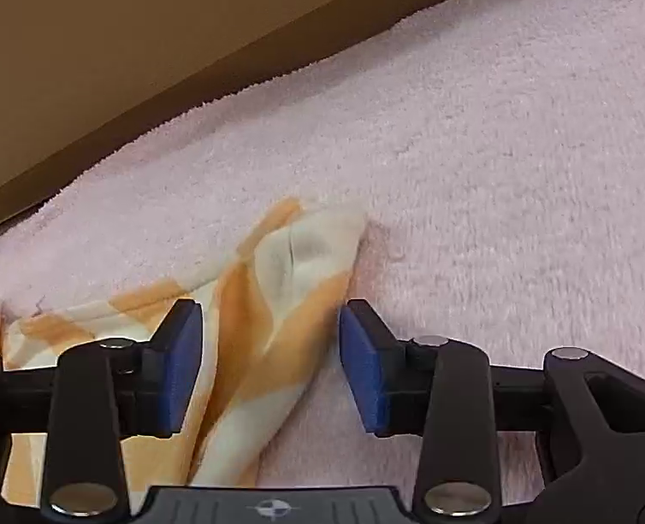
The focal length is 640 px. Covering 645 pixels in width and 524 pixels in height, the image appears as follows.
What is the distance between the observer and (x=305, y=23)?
0.269 meters

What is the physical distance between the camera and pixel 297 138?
268mm

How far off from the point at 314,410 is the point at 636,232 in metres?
0.093

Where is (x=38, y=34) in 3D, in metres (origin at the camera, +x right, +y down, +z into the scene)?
(-0.138, -0.108, 0.271)

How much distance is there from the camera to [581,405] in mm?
78

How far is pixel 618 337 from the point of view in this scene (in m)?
0.140

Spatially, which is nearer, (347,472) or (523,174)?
(347,472)

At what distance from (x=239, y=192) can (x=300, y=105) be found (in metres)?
0.051

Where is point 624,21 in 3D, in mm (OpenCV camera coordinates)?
(104, -77, 186)

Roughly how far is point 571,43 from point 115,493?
0.651 feet

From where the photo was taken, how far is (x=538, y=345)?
0.153m

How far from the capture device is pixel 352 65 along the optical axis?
272mm

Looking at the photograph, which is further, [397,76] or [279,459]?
[397,76]

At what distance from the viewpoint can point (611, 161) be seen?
0.165 m

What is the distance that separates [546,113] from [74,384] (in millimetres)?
163

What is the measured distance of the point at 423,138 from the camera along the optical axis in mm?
219

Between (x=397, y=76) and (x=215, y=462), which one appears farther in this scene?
(x=397, y=76)

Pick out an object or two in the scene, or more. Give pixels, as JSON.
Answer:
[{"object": "garment", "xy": [269, 305]}]
